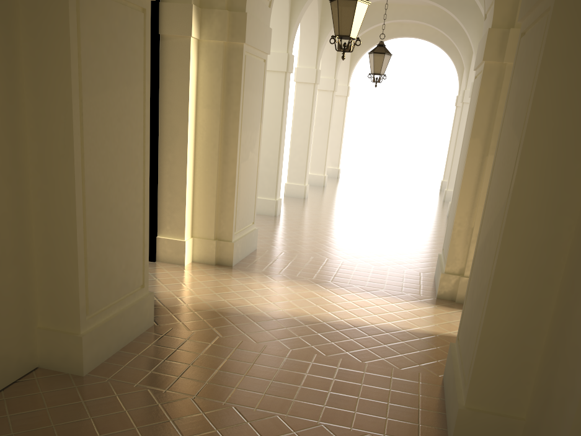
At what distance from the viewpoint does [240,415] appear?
471 cm

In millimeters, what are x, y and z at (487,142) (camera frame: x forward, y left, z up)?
(8302, -2913, 1102)

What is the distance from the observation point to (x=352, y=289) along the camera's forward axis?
8804mm

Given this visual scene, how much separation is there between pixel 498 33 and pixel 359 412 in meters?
5.81

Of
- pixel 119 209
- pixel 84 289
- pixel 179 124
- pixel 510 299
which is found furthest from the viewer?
pixel 179 124

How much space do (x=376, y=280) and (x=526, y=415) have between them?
205 inches

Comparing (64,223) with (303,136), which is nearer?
(64,223)

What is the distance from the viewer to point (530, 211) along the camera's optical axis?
4.06 metres

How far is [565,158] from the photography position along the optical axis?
13.0ft

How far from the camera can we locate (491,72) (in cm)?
816

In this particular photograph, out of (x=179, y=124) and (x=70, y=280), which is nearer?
(x=70, y=280)

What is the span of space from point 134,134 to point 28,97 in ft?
3.87

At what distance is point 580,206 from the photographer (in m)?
3.98

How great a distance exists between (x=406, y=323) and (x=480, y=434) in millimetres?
3134

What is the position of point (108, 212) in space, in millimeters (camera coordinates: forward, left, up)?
(5456, 1801, 50)

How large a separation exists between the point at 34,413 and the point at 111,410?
0.63 meters

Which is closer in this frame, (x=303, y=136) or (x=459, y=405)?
(x=459, y=405)

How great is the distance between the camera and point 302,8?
13753mm

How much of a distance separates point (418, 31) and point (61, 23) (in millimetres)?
21585

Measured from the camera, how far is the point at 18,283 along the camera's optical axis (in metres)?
4.91

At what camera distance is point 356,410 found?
195 inches

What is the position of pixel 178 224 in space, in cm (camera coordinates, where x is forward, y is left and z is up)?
(920, 187, -12)

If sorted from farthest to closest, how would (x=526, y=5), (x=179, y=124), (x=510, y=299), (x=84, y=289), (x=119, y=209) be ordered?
(x=179, y=124), (x=119, y=209), (x=84, y=289), (x=526, y=5), (x=510, y=299)
